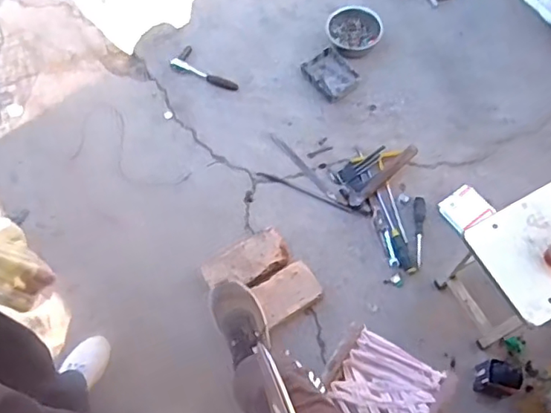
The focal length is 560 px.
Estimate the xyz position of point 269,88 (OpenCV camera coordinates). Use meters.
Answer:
(-0.018, -0.365, 1.712)

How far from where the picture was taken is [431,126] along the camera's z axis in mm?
1637

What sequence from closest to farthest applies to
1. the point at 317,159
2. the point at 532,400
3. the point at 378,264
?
the point at 532,400, the point at 378,264, the point at 317,159

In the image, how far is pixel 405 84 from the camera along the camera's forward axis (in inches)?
66.94

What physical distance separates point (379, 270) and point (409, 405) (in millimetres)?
427

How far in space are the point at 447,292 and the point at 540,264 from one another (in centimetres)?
35.1

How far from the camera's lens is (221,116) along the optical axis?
1.687 m

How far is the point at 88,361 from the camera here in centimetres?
135.2

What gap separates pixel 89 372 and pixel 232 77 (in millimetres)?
934

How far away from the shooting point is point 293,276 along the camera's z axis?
4.647 ft

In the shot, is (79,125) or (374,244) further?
(79,125)

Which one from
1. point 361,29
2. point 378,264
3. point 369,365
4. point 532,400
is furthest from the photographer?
point 361,29

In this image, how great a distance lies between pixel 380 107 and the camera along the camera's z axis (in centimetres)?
169.3

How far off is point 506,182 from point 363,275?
1.652ft

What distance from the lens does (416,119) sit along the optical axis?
166.4cm

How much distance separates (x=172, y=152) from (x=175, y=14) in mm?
541

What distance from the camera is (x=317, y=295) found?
141.9 cm

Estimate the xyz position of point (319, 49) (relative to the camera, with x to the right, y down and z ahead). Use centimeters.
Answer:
(13.8, -49.3, 173.5)

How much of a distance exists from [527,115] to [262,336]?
1.074 metres

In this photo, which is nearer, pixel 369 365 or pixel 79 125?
pixel 369 365

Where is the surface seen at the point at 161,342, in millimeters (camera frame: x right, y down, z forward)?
(-299, 357, 1500)

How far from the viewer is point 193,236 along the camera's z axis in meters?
1.561

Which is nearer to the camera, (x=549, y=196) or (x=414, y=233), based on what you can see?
(x=549, y=196)
